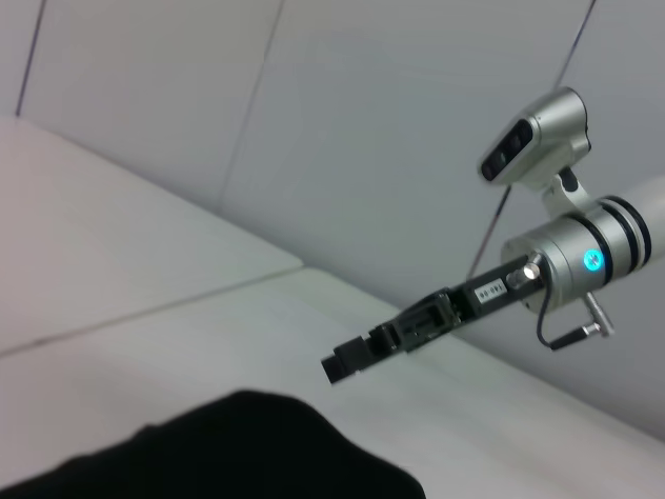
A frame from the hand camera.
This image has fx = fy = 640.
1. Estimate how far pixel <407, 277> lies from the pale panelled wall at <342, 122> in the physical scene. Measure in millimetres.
About 226 millimetres.
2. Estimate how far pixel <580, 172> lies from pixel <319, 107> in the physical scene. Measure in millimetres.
About 343 millimetres.
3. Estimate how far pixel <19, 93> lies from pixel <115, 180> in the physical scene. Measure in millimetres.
About 270 millimetres.
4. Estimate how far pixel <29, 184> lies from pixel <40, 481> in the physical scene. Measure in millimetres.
About 515 millimetres.
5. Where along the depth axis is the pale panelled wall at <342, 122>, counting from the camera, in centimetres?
About 86.4 centimetres.
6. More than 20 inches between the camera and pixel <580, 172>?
Yes.
